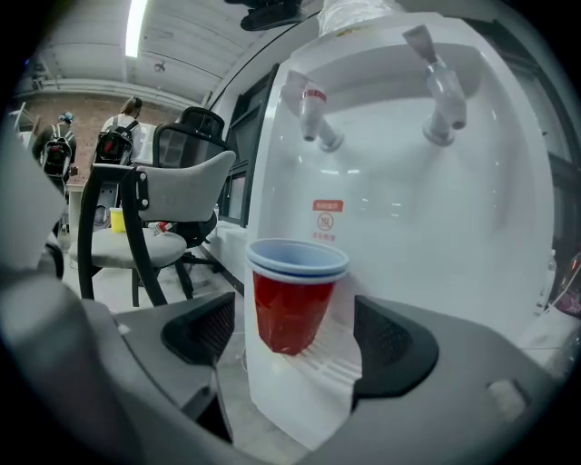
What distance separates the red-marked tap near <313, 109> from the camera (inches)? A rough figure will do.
About 4 inches from the camera.
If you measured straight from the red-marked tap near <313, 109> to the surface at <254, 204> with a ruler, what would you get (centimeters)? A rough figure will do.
Approximately 12 centimeters.
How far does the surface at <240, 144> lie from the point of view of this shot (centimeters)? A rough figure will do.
Maybe 172 centimeters.
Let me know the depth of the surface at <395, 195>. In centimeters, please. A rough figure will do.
Maybe 10 centimeters.
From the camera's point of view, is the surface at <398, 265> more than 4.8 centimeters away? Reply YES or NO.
YES
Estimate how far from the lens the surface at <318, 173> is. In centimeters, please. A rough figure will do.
I'd say 15 centimeters.
